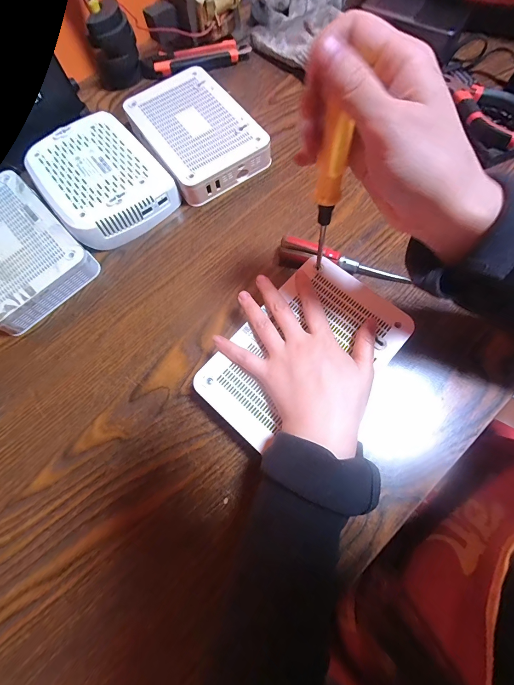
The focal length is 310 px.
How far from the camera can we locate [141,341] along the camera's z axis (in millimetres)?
319

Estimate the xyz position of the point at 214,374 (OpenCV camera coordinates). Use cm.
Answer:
(-3.8, 2.8, 27.2)

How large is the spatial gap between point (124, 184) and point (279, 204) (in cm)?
17.6

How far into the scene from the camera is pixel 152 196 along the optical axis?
34.4cm

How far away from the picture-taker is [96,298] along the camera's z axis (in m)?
0.339

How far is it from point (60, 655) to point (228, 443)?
190 millimetres

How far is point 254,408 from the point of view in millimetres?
261

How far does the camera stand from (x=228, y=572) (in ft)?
0.807

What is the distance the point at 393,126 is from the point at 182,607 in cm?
34.3

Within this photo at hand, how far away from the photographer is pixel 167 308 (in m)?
0.330

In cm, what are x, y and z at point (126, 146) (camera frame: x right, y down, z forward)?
(-15.4, -23.2, 36.3)

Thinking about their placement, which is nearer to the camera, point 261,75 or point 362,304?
point 362,304

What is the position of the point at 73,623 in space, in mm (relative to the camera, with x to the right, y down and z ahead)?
(-140, 215, 235)

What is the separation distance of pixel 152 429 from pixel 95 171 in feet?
0.972

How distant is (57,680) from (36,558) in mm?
82

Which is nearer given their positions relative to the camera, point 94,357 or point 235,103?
point 94,357

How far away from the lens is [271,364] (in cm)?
25.5

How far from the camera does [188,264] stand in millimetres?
345

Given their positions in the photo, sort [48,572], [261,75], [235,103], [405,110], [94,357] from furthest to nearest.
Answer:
[261,75] → [235,103] → [94,357] → [48,572] → [405,110]

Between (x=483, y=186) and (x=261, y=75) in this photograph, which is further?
(x=261, y=75)

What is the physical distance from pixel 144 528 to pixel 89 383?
0.143 m

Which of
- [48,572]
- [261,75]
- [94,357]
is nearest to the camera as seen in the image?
[48,572]

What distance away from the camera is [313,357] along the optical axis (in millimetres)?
243
